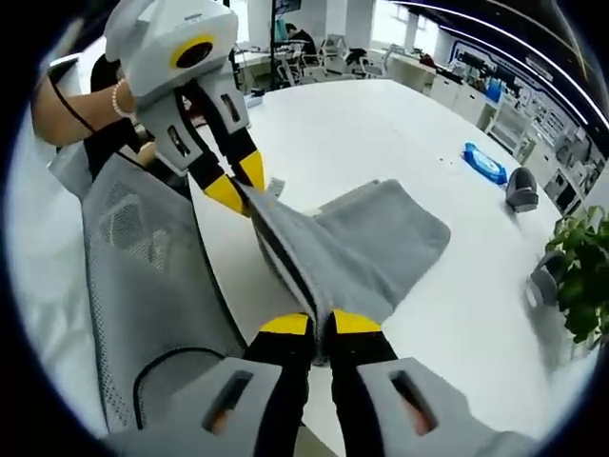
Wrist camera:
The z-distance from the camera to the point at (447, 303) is 24.7 centimeters.
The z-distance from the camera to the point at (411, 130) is 54.3 centimeters.
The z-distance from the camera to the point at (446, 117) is 68.0 centimeters.
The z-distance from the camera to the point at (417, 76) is 242.9 centimeters.
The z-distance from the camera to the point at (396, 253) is 28.5 centimeters.
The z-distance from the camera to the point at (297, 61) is 188.9 centimeters.
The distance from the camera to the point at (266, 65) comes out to 182.8 centimeters.
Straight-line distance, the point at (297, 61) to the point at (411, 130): 222.8 centimeters.
